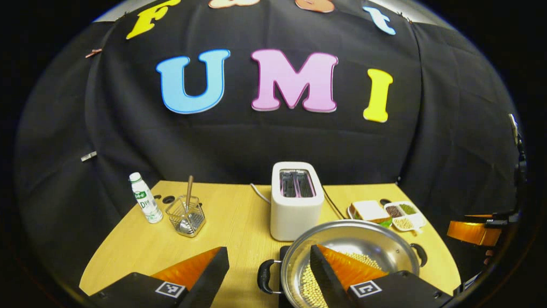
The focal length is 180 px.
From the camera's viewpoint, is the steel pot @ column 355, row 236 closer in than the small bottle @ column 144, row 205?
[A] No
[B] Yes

[B]

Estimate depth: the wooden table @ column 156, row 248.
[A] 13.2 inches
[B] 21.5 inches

[A]

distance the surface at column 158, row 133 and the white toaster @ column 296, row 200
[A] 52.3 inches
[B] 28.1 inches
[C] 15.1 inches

[B]

